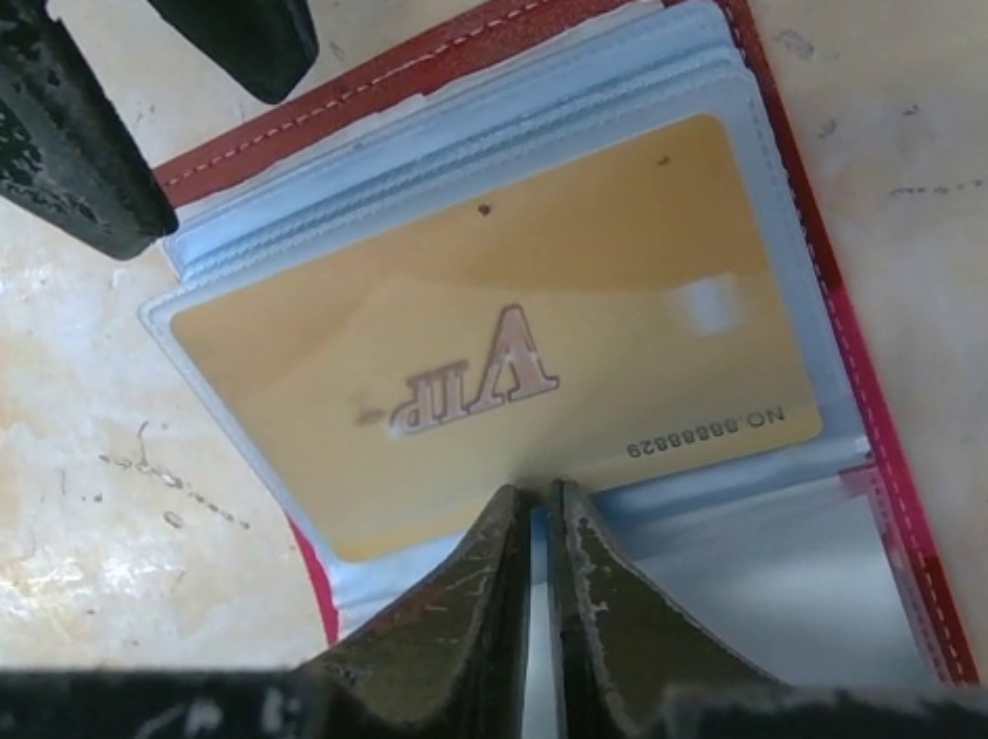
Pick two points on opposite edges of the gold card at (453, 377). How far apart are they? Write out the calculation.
Actual span ~ 8.4 cm
Edge pixels: (258, 444), (769, 271)
Apparent span = sqrt((769 - 258)**2 + (444 - 271)**2) = 539 px
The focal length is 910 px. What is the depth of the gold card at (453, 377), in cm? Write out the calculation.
Distance = focal length * actual span / apparent span = 910 * 8.4 / 539 = 14.2 cm
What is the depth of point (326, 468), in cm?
14.6
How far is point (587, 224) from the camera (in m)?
0.123
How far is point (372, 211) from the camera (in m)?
0.131
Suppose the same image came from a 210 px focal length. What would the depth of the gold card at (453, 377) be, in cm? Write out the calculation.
Distance = focal length * actual span / apparent span = 210 * 8.4 / 539 = 3.3 cm
